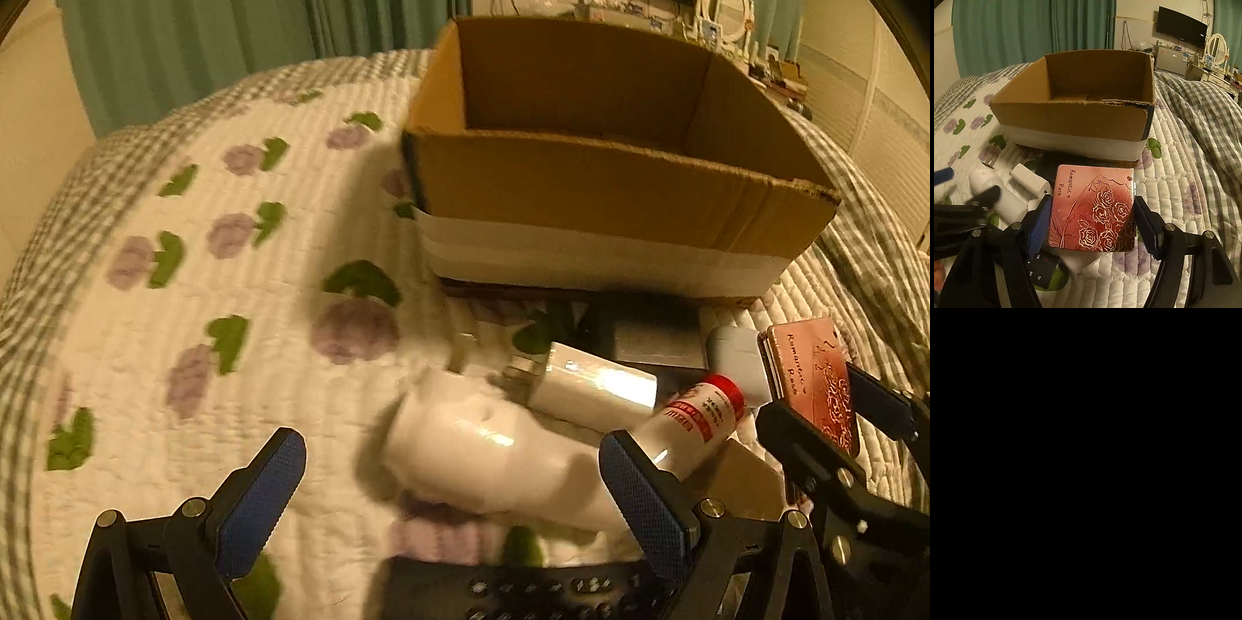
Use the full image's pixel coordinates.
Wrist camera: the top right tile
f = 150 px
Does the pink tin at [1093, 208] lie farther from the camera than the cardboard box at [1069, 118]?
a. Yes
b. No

b.

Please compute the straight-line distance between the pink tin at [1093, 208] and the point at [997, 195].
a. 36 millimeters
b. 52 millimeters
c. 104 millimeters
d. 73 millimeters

c.

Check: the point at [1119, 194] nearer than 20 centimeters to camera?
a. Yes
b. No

a.

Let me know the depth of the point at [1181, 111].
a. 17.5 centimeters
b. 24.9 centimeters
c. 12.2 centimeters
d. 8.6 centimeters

b.

